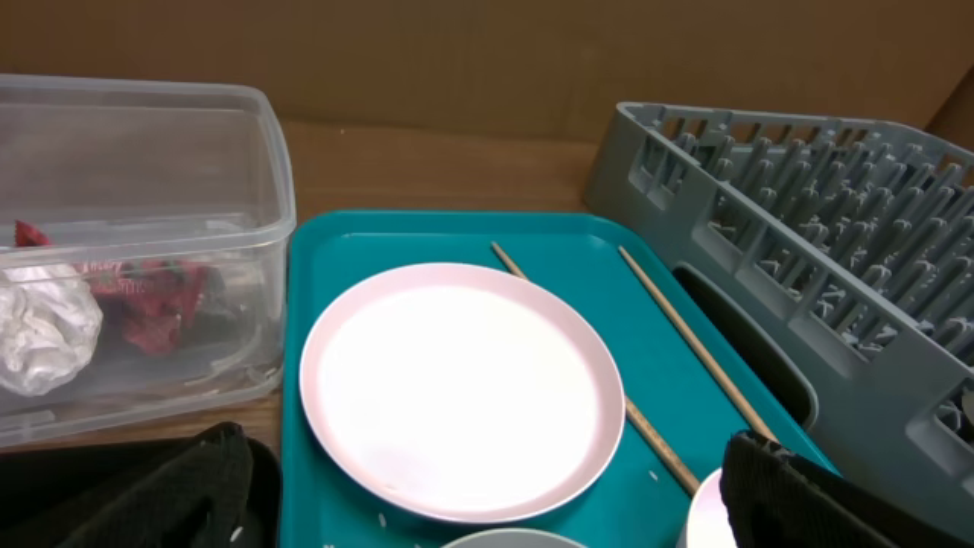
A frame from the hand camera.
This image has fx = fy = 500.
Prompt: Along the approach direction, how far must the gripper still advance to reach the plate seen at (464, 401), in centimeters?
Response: 15.4 cm forward.

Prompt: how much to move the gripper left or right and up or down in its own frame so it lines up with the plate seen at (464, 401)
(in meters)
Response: It's 0.013 m left and 0.119 m down.

